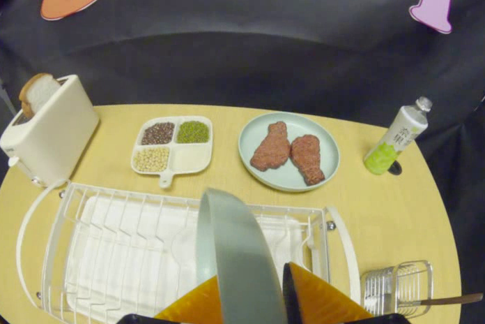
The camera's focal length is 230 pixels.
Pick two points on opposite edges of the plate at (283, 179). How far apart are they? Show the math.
Actual span ≈ 21.4 cm
Edge pixels: (240, 152), (339, 152)
Span in pixels = 339 − 240 = 99 px
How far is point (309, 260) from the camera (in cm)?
34.5
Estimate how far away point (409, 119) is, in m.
0.34
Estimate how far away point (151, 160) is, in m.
0.41
